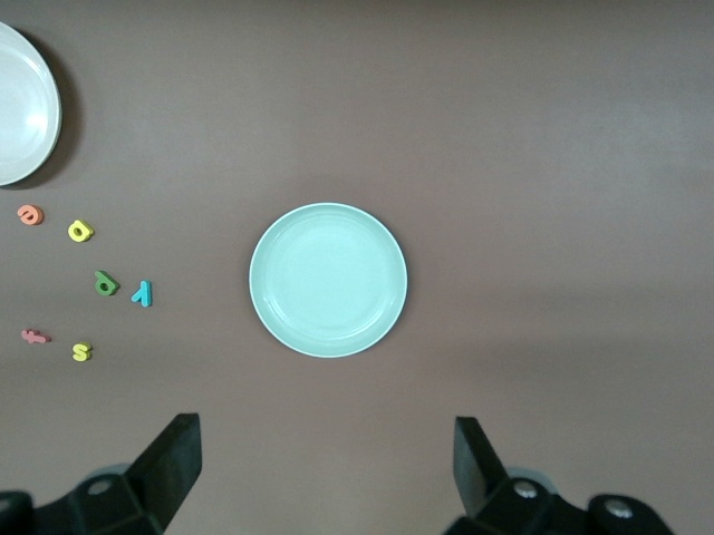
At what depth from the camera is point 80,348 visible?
58.6cm

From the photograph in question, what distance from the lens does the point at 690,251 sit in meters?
0.545

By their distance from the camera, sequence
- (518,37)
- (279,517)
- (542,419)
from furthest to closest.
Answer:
(279,517)
(542,419)
(518,37)

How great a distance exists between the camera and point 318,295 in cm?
56.4

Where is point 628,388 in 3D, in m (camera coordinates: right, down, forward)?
(0.362, 0.161, 0.576)

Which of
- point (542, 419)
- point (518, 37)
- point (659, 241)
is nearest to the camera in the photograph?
point (518, 37)

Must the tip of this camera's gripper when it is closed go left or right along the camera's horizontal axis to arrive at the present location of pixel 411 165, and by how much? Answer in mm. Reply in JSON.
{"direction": "right", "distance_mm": 75}

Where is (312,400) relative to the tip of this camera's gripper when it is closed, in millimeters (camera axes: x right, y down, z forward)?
(-54, 122, 431)

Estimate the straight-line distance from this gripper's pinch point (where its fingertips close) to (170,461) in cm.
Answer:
5.9

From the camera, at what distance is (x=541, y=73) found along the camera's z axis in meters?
0.515

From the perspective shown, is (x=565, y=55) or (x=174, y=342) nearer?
(x=565, y=55)

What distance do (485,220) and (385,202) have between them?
129 mm

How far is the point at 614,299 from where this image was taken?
0.557 metres

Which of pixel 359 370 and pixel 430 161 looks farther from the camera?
pixel 359 370

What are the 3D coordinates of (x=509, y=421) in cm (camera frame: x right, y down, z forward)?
(20.5, 21.0, 58.9)

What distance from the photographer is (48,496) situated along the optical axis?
0.634 meters

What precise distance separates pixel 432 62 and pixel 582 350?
0.417m

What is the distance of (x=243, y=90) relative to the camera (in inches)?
20.83

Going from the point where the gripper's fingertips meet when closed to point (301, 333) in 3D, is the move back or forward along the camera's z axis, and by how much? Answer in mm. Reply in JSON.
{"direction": "forward", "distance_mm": 404}

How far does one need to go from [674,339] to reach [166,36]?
29.62 inches

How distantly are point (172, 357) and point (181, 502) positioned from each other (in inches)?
19.92

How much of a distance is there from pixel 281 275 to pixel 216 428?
24.3 centimetres

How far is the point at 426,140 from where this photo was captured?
20.96 inches

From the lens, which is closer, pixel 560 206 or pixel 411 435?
pixel 560 206

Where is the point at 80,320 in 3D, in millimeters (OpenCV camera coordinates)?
(-382, 70, 586)

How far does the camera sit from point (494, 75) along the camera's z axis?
20.37 inches

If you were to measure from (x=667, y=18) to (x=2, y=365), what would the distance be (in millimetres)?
968
